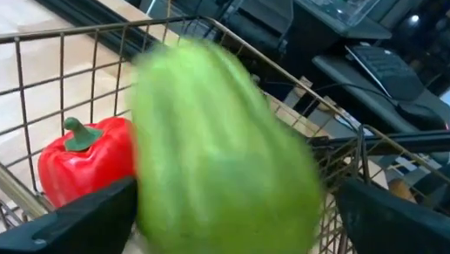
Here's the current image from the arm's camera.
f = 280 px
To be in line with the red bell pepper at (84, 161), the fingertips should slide 8.8 cm left.
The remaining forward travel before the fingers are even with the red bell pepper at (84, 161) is 6.2 cm.
